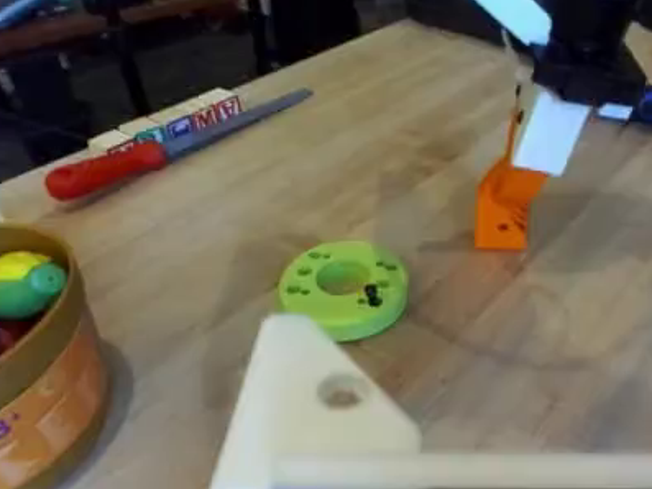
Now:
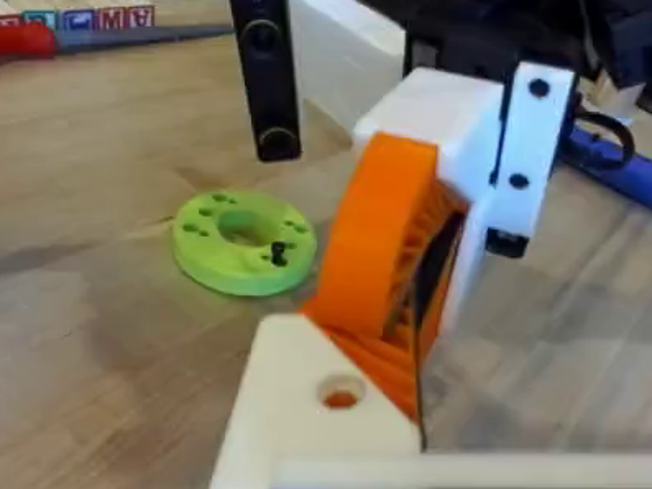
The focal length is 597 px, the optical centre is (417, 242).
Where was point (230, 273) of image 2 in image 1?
[333, 322]
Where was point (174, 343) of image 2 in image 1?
hidden
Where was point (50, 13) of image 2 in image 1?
[156, 130]
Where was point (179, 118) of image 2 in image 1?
[274, 189]
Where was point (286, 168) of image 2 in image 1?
[374, 208]
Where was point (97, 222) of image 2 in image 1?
[219, 301]
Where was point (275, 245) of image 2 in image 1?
[367, 288]
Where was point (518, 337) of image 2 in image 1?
[629, 324]
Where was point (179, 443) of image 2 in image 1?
hidden
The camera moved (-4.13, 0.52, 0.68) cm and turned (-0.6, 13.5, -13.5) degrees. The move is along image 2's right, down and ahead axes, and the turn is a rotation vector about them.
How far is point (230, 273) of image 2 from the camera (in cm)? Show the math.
Same point in image 1: (333, 322)
Lens distortion: small
Without the rotation = (333, 322) rotated by (0.6, -13.5, 13.5) degrees = (166, 280)
Disparity in x = 166 − 230 = -64 px
Pixels from centre = 166 − 417 = -251 px
Depth = (focal length × move right − pixels from centre × move ahead) / disparity = (597 × (-4.13) − (-251) × 0.68) / (-64) = (-2465.61 − (-170.68)) / (-64) = -2294.93 / (-64) = 35.9 cm
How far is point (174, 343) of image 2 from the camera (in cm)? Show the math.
Same point in image 1: hidden, so can't triangulate
Depth by eye ≈ 32.3 cm
